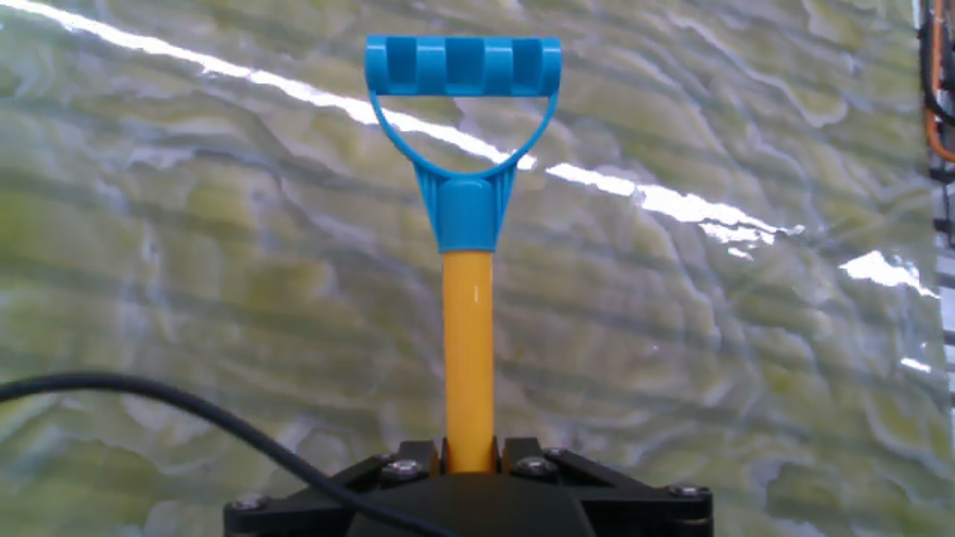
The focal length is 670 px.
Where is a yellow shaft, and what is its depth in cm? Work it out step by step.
Location: (469, 313)
Edge pixels: (444, 362), (492, 361)
Apparent span = √((492 - 444)² + (362 - 361)²) = 48 px
Actual span ≈ 1.1 cm
Distance from the camera = focal length · actual span / apparent span = 670 · 1.1 / 48 = 15.4 cm
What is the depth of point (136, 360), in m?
0.30
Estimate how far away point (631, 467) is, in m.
0.34
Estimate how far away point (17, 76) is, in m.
0.33
